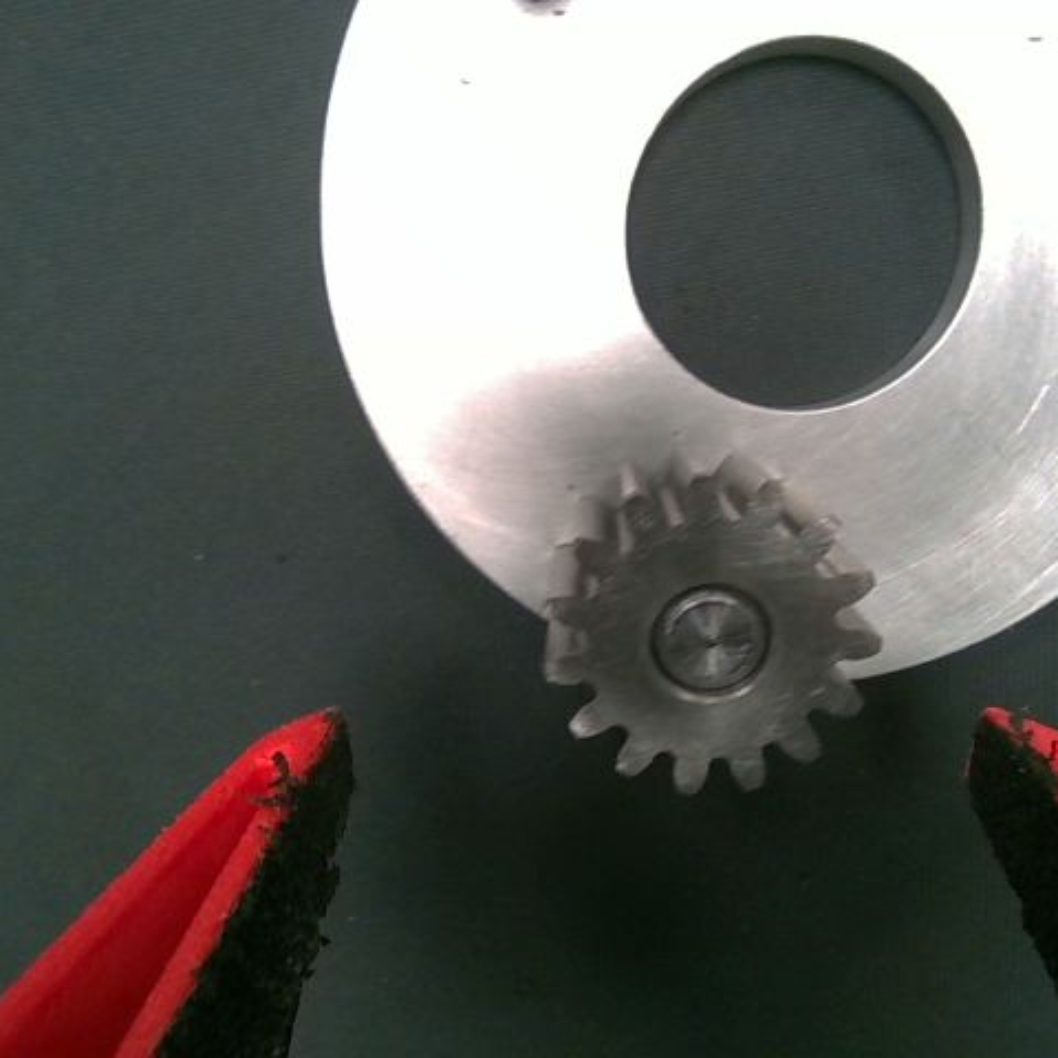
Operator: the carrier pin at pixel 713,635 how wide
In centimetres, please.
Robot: 1.4 centimetres
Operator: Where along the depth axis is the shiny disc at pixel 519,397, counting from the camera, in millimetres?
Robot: 126 millimetres
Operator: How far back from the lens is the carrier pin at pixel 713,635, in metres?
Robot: 0.103 metres
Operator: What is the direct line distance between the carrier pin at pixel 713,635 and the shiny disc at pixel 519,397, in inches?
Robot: 1.9 inches
